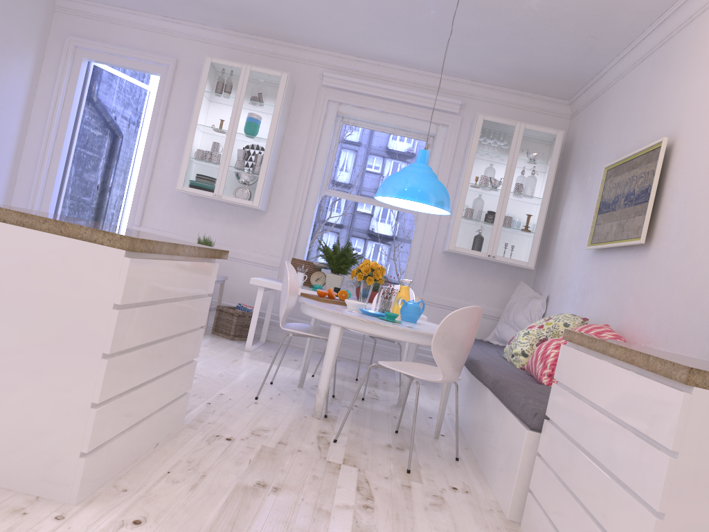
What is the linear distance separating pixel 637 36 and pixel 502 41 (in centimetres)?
102

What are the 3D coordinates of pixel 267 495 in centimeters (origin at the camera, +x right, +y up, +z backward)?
(-32, -85, -229)

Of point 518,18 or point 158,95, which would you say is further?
point 158,95

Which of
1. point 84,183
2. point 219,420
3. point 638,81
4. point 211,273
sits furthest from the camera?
point 84,183

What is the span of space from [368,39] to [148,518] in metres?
4.68

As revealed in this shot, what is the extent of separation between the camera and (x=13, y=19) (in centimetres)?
571

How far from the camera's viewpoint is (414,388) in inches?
205

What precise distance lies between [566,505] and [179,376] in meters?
1.63

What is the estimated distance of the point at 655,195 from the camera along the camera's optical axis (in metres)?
3.66

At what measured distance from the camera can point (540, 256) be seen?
6.03 m

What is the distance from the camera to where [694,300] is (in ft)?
9.65

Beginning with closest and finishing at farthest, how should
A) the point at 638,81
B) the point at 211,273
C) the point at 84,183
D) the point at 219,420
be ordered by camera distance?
1. the point at 211,273
2. the point at 219,420
3. the point at 638,81
4. the point at 84,183

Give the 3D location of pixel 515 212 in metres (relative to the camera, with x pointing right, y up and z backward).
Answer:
(1.49, 0.50, -5.67)

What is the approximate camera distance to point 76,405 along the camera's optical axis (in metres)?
1.88

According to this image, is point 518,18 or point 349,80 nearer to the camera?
point 518,18

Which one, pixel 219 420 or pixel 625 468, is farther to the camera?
pixel 219 420

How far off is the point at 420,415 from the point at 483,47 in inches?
121

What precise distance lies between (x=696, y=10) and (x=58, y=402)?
3.90 m

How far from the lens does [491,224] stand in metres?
5.68

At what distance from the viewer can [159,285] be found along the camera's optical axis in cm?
218

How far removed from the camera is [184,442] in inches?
104

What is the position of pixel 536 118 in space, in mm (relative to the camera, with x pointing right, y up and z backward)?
(1802, 1460, -6064)

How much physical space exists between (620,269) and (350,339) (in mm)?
2833
